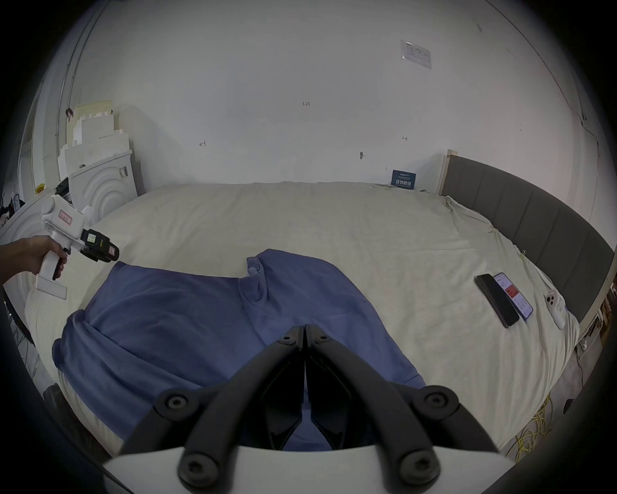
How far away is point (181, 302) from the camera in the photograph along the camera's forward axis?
0.845 ft

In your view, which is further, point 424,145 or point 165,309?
point 424,145

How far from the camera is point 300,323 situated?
0.822 ft

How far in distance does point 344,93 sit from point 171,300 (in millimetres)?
1171

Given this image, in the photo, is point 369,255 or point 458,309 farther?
point 369,255

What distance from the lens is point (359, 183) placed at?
0.99m

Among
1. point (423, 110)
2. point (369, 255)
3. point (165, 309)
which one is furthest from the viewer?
point (423, 110)

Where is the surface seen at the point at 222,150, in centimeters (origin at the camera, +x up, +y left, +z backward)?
(59.4, 52.8, -93.6)

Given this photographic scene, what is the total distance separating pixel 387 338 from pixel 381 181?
3.466 feet

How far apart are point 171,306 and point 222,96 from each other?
1.14m

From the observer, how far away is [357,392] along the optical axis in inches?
1.89

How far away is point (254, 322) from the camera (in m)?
0.25

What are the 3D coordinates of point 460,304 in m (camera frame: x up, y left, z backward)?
(-0.115, -0.310, -0.276)

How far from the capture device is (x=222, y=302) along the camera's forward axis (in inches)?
10.72

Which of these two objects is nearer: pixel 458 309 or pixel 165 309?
pixel 165 309

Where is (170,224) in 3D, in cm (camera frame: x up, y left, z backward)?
(7.6, 45.6, -49.2)

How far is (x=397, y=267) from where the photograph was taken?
36.6 cm

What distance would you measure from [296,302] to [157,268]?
1.072 ft

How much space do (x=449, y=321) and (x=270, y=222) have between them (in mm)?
497

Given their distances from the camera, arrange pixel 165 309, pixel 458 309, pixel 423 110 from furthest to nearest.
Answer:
1. pixel 423 110
2. pixel 458 309
3. pixel 165 309

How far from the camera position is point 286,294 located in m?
0.29

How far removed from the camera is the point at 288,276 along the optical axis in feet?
1.05

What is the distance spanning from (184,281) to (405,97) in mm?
1345
